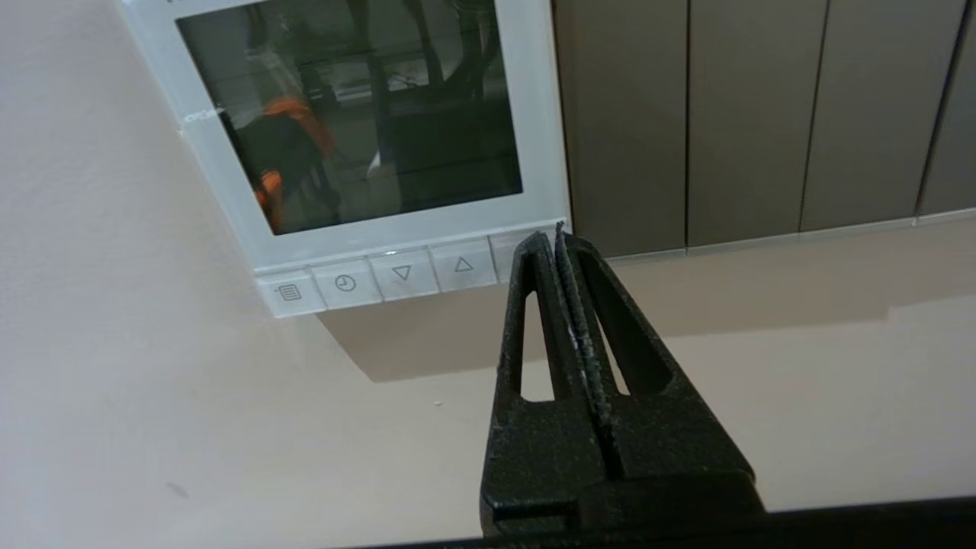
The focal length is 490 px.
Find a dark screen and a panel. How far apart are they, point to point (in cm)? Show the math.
Dark screen: at (357, 115), depth ≈ 10.6 cm
Panel: at (747, 115), depth ≈ 10.9 cm
Gap across the image ≈ 8.6 cm
Depth gap = 10.9 - 10.6 = 0.3 cm
Total distance = sqrt(gap across the image^2 + depth gap^2) = sqrt(8.6^2 + 0.3^2) = 8.6 cm
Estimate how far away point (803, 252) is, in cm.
14.5
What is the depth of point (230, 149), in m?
0.108
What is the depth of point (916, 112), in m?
0.109
